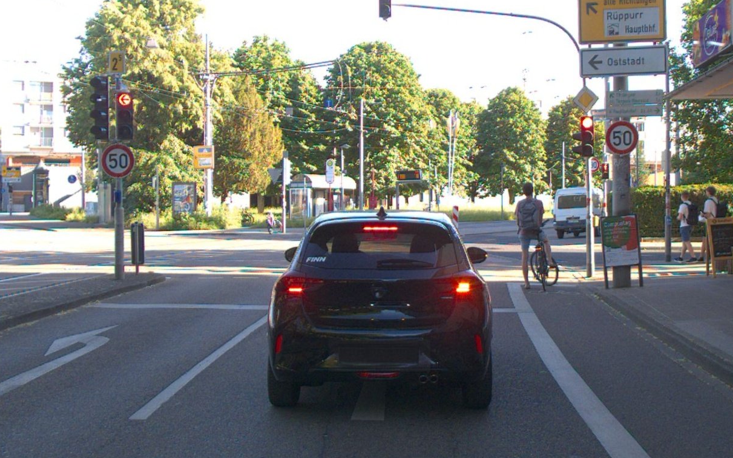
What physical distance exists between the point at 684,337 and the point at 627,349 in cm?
63

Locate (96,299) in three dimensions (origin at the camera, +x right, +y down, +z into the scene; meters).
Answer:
(-4.00, 0.99, 14.79)

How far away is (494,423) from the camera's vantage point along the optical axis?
6.89m

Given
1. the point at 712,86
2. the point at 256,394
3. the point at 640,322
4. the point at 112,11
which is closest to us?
the point at 256,394

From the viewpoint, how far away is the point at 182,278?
63.8 feet

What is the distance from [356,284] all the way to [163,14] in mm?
55002

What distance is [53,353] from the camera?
1006 centimetres

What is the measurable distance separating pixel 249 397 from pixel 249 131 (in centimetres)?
5572

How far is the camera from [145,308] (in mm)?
14225

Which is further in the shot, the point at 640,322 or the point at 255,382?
the point at 640,322

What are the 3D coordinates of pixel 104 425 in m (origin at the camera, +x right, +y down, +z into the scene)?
(-1.78, 1.27, 6.77)

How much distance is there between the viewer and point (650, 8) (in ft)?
56.1

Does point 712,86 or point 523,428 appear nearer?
point 523,428

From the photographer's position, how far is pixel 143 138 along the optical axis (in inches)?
2456

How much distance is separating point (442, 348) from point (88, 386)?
3190 mm

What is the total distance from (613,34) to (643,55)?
25.0 inches

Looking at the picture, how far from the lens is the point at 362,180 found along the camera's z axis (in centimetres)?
7647

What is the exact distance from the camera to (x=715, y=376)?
869 centimetres

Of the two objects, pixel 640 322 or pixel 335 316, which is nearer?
pixel 335 316

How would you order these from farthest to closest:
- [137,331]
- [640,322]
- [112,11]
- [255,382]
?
[112,11], [640,322], [137,331], [255,382]

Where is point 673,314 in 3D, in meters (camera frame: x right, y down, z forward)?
(3.96, 1.04, 12.41)

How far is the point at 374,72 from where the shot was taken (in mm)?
74564

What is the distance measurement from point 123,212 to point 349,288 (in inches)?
2424
